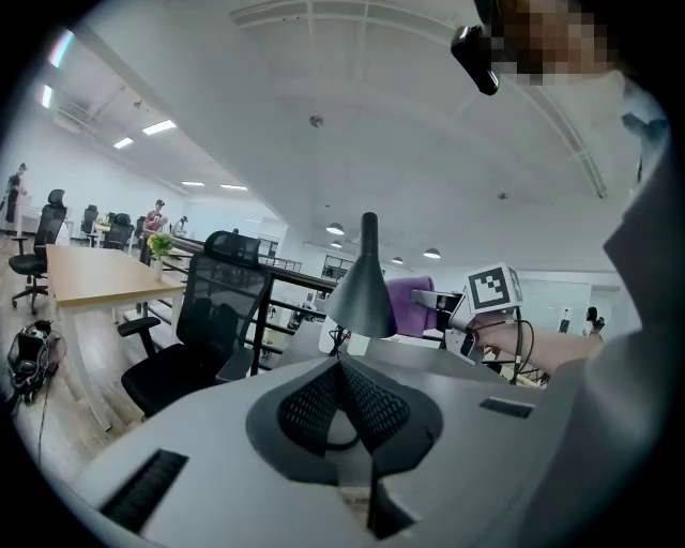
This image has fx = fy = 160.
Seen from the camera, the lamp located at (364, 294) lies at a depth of 0.27 m.
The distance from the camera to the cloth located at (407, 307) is 0.32 m.
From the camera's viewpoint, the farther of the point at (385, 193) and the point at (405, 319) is the point at (385, 193).
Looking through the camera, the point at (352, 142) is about 2.42 m away.
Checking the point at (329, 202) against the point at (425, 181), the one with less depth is the point at (425, 181).
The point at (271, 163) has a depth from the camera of 2.49 m.
